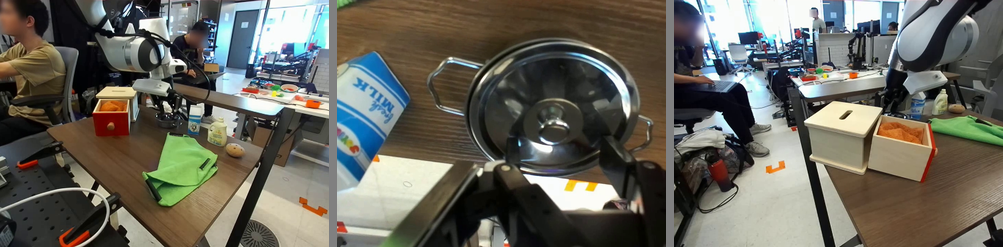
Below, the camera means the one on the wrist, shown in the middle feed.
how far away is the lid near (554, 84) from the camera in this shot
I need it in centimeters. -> 16
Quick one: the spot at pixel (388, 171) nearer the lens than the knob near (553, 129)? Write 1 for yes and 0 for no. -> 0
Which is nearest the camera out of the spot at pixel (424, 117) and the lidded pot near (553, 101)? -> lidded pot near (553, 101)
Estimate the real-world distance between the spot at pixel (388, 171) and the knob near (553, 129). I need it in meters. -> 1.14
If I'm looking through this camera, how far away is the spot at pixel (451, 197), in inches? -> 4
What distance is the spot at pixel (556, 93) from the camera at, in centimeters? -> 16
